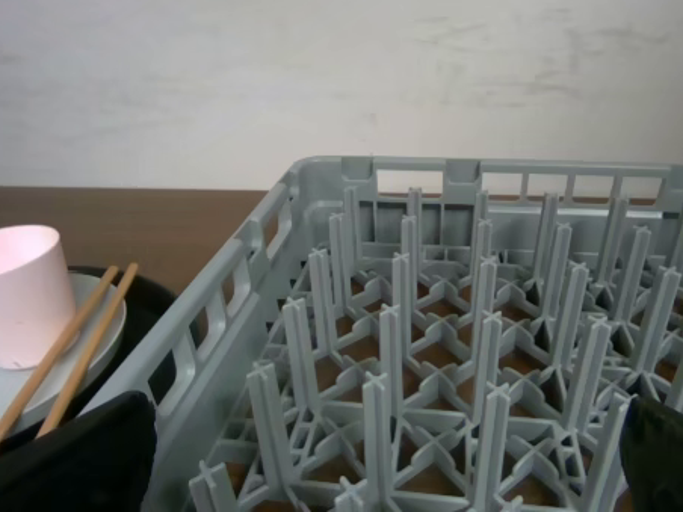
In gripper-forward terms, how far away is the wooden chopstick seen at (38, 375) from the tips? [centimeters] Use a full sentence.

The remaining forward travel before the fingers are even with the wooden chopstick seen at (38, 375) is 17.1 centimeters.

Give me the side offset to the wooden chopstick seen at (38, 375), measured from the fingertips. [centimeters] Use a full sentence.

To line the gripper up with the wooden chopstick seen at (38, 375), it needs to move 22.1 centimeters to the left.

